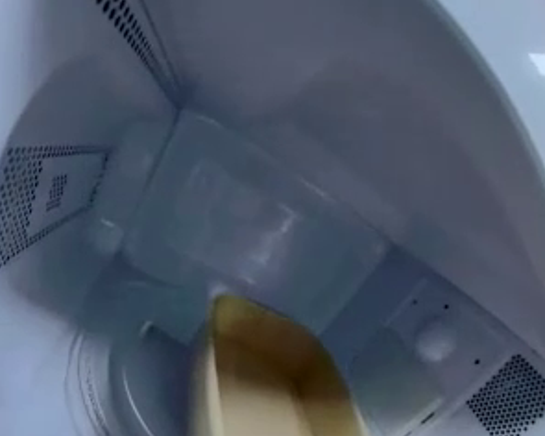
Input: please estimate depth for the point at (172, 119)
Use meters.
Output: Around 0.262 meters
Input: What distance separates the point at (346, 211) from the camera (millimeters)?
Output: Around 330 millimeters
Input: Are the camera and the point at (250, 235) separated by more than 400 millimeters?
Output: No
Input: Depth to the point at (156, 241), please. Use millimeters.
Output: Around 298 millimeters
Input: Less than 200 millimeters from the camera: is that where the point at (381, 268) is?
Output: No
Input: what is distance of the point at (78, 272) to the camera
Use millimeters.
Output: Around 194 millimeters
